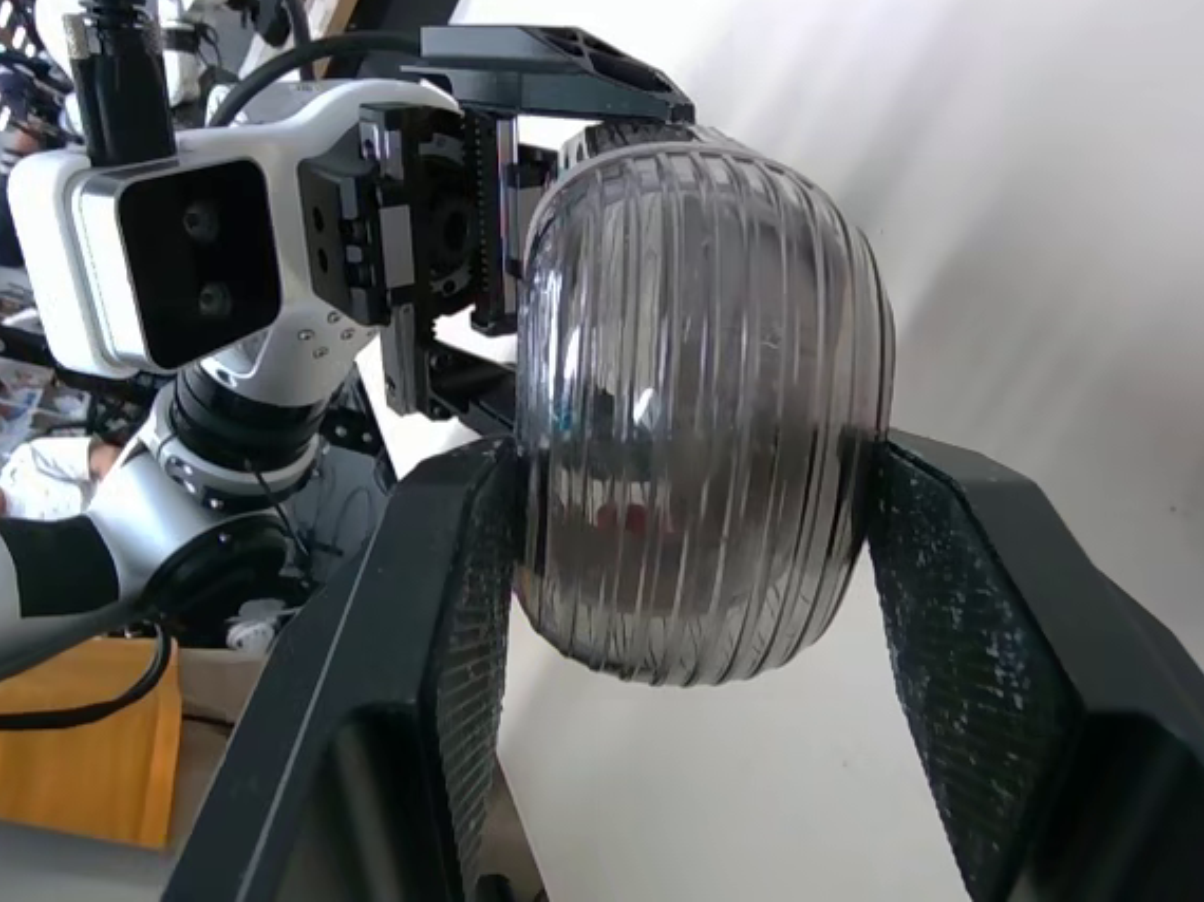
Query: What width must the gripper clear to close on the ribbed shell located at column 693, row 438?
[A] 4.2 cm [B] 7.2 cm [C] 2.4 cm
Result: [A] 4.2 cm
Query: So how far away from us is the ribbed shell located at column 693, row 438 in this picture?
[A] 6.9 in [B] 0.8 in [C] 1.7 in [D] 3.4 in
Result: [D] 3.4 in
